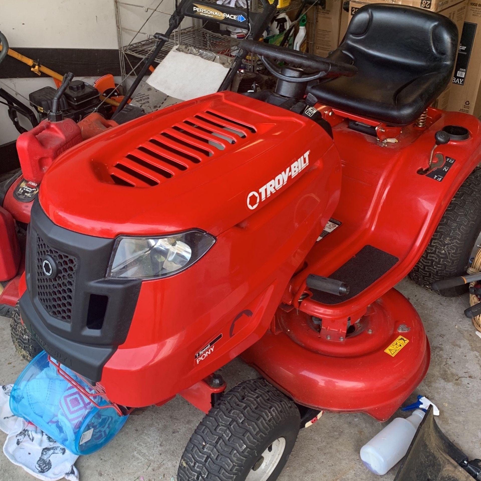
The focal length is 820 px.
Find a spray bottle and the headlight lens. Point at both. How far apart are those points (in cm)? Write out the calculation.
Spray bottle: at (395, 439), depth ≈ 221.8 cm
Headlight lens: at (157, 254), depth ≈ 171.3 cm
Difference across the image ≈ 77.6 cm
Depth difference = 221.8 - 171.3 = 50.5 cm
Straight-line distance = √(difference across the image² + depth difference²) = √(77.6² + 50.5²) = 92.6 cm
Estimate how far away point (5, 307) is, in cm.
261.0
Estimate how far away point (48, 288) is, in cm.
179.8
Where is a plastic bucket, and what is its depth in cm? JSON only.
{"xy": [64, 408], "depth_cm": 216.2}
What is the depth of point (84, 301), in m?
1.729
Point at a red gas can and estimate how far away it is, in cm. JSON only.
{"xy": [45, 146], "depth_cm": 249.1}
